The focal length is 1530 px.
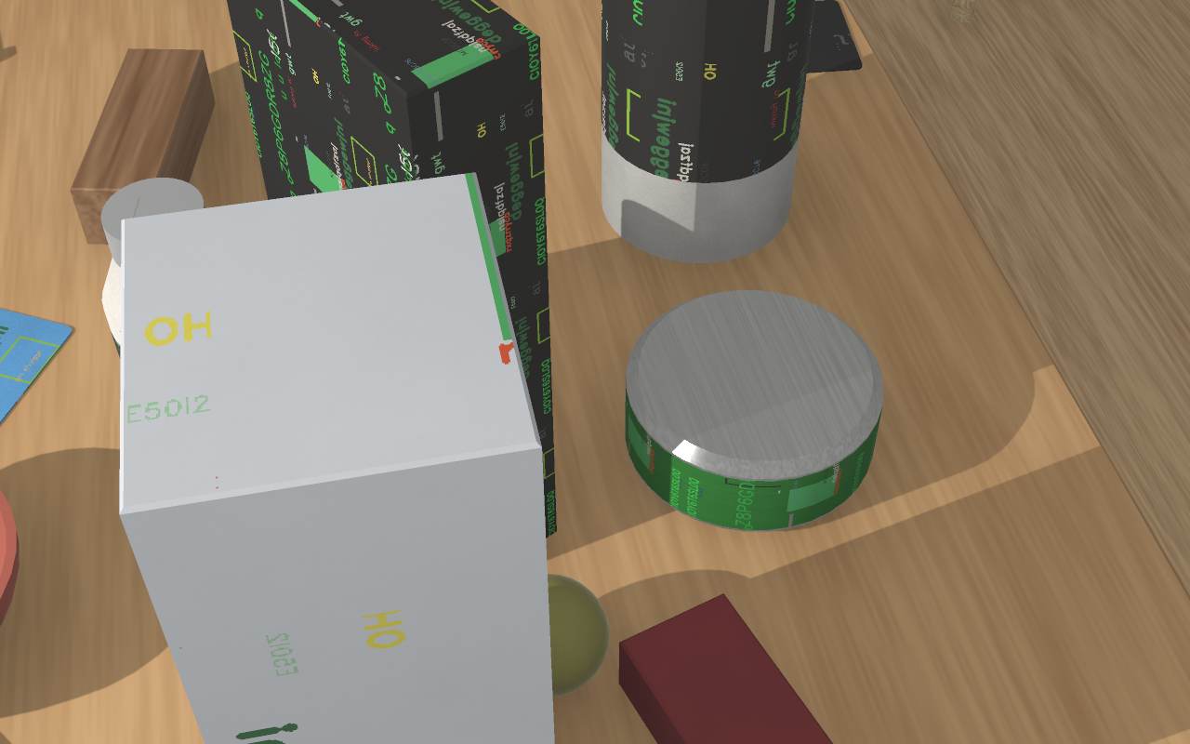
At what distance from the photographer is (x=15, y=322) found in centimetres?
56.7

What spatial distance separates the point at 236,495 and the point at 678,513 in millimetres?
273

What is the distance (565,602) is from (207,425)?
199 mm

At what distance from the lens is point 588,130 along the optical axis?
0.646m

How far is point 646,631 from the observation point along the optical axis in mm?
447

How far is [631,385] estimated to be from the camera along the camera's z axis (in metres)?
0.501

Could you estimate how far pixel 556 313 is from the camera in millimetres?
571

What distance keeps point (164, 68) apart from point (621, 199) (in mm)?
201

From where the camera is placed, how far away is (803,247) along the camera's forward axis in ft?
1.953

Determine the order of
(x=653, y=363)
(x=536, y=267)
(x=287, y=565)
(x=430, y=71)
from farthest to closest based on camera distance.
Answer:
(x=653, y=363) > (x=536, y=267) > (x=430, y=71) > (x=287, y=565)

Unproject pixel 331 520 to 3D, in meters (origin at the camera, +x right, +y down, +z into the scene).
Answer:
(-0.044, 0.025, 0.258)

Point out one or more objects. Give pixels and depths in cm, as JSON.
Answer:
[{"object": "block", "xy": [144, 129], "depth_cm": 60.1}]

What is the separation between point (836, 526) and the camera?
0.502 m

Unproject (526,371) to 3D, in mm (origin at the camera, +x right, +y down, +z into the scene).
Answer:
(-20, 0, 436)

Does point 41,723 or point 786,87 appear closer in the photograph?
point 41,723

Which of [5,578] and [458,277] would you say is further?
[5,578]

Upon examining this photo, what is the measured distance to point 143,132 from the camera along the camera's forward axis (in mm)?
600

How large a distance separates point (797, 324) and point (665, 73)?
0.323ft
